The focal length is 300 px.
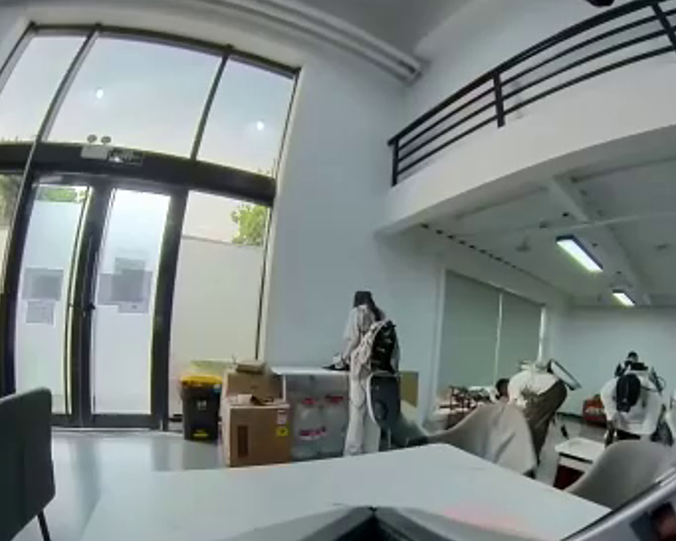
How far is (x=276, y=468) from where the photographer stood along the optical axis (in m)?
0.453

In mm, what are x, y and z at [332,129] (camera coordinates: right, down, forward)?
(-81, -1567, 3395)

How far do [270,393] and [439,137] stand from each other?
9.507 ft

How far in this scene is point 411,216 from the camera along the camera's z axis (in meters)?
2.949

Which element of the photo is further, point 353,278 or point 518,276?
point 518,276

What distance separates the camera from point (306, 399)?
2.243 m

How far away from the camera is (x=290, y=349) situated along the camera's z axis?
9.050ft

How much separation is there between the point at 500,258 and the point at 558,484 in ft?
11.635

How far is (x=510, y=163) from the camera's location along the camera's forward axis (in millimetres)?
2020

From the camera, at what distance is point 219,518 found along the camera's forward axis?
0.284 m

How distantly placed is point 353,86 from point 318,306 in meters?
2.712

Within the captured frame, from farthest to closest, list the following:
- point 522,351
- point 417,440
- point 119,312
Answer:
point 522,351, point 119,312, point 417,440

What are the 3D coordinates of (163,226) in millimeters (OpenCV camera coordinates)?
(-1614, -470, 2736)

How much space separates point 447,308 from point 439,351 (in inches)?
23.74

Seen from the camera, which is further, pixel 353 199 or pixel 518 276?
pixel 518 276

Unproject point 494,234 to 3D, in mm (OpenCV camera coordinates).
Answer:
(1871, -510, 3471)

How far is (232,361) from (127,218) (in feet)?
5.442

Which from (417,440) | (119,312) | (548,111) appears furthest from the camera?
(119,312)

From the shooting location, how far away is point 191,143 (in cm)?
295.4

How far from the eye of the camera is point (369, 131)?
11.769 feet

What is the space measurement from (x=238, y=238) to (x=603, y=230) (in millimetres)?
3677

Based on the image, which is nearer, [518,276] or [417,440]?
[417,440]

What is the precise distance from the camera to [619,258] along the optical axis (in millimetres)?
2917
